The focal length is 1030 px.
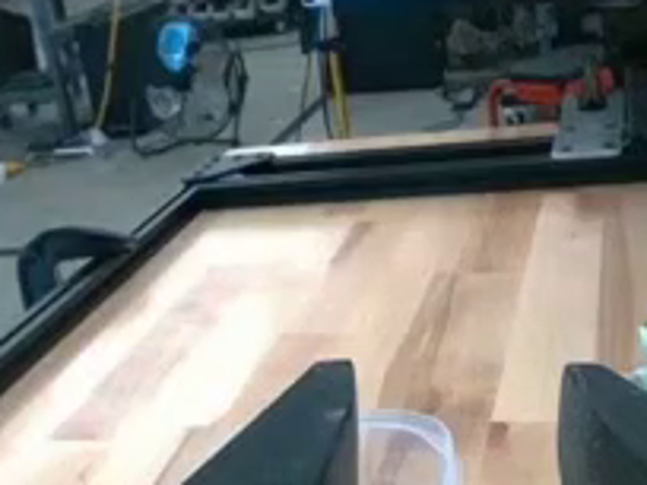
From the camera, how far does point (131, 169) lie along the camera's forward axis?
3.94 metres

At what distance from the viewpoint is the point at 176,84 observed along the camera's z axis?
4.02 m

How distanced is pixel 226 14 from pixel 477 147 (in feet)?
11.85

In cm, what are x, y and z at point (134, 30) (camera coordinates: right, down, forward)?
(-71.4, -80.8, 393.1)

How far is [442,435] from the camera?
0.39m

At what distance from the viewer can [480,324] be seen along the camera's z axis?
469mm

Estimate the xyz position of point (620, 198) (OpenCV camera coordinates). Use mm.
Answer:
(168, -25, 573)

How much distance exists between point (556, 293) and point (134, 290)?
0.812 feet

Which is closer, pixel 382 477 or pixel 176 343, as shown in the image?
pixel 382 477

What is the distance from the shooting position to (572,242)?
52.7 cm

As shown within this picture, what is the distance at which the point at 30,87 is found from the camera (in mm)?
4122

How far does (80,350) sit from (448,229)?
20.9 centimetres

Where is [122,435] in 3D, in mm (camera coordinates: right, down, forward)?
(-88, 85, 458)

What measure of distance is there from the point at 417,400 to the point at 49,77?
3.90 meters

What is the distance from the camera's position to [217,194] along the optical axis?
69.7cm

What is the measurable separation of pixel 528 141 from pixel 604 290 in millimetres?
210

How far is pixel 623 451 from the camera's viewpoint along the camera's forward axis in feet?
0.28

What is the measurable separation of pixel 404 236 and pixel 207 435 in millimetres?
192

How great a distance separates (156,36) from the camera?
13.027ft
